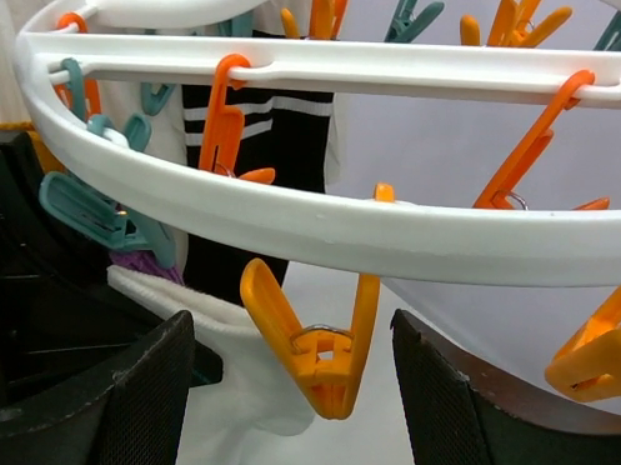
The remaining forward travel before the fingers are even with the black striped sock near <275, 118> is twenty-four centimetres.
Between the closed orange clip near <324, 355> and the white sock near <233, 416>, the closer to the fingers is the closed orange clip.
To center on the black striped sock near <275, 118>, the arm must translate left.
